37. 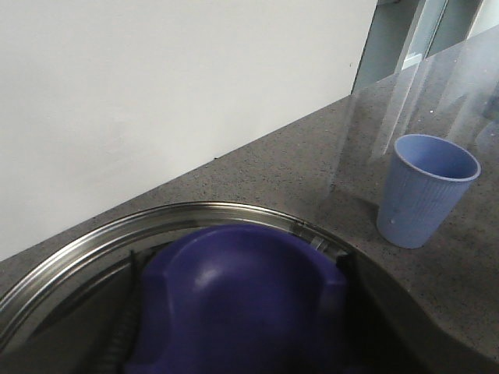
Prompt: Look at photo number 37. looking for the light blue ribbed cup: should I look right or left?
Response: right

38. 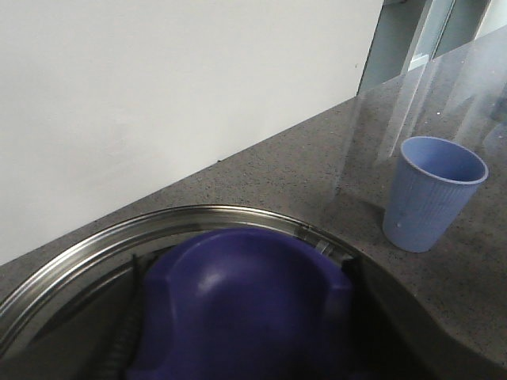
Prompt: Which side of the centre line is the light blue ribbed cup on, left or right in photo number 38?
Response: right

